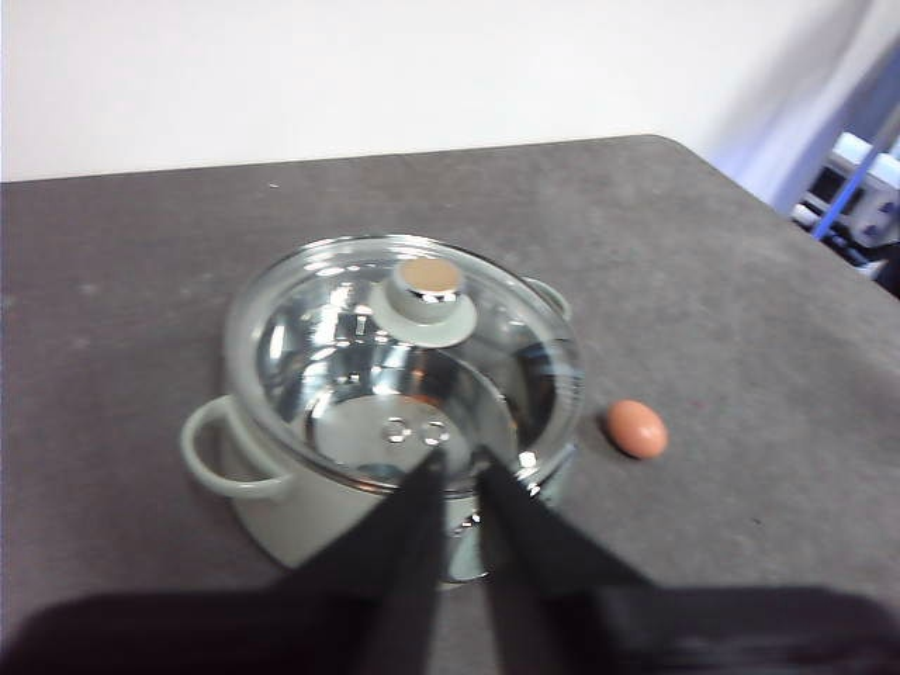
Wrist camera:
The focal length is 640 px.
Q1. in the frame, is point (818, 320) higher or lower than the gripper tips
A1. higher

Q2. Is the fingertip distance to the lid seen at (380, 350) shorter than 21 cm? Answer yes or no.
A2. no

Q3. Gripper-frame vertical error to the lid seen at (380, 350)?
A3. down: 12.0 cm

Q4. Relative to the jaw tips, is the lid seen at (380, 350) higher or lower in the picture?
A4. higher

